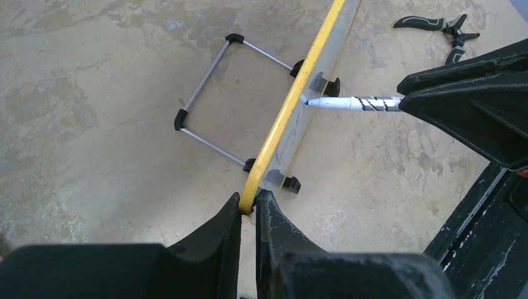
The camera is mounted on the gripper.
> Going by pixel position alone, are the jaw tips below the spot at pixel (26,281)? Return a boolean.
false
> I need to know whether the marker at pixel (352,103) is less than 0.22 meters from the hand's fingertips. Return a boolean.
true
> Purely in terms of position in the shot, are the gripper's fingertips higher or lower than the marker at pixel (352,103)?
lower
